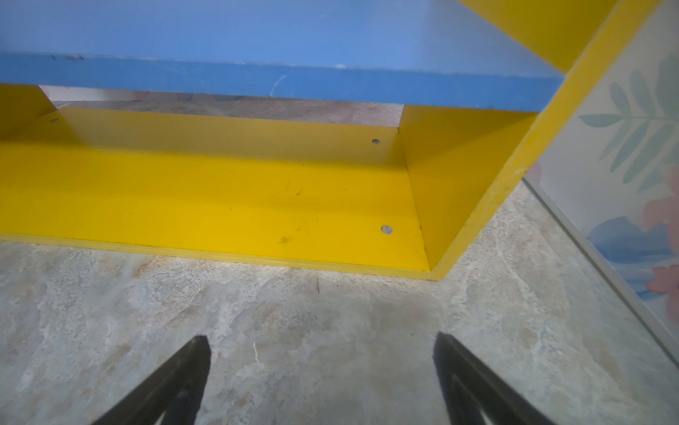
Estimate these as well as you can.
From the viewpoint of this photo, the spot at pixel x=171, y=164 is 260 millimetres away.
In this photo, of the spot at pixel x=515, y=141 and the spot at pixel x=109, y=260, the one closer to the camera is the spot at pixel x=515, y=141.
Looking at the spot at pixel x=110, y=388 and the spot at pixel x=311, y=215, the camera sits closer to the spot at pixel x=110, y=388.
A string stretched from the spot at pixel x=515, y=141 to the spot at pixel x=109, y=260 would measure 290 millimetres.
